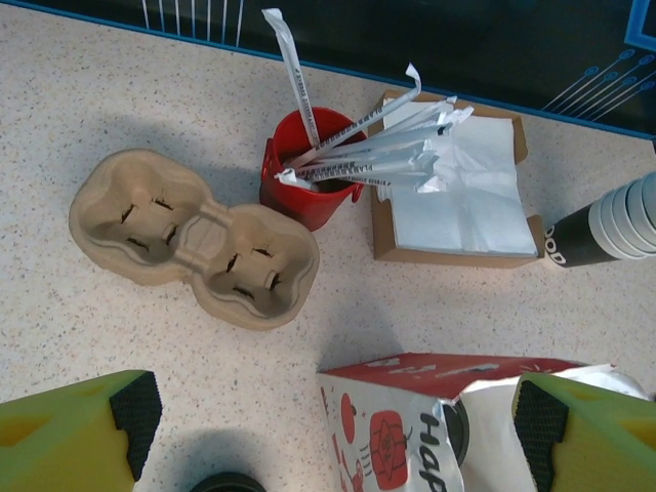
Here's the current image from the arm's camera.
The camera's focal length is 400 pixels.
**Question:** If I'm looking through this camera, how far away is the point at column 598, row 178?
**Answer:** 644 mm.

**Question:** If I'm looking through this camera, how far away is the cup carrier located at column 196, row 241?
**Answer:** 348 mm.

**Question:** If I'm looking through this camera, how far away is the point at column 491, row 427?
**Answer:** 344 mm.

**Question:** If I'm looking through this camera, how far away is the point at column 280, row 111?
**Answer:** 508 mm.

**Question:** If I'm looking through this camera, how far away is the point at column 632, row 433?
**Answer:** 67 mm.

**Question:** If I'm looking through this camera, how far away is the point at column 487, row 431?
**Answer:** 350 mm.

